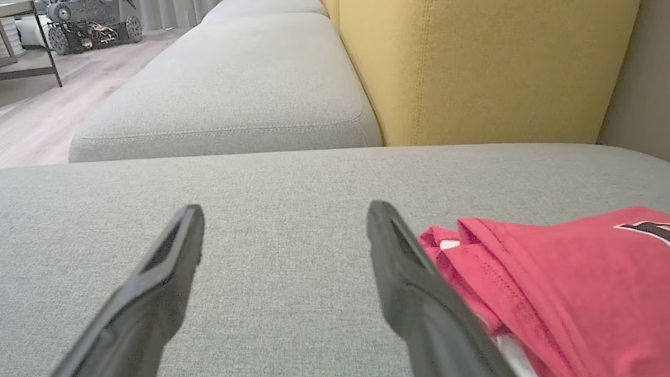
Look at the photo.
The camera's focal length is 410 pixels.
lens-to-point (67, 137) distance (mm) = 1489
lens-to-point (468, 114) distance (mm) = 625
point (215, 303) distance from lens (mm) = 275
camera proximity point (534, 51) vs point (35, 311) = point (35, 311)
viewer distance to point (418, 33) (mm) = 587
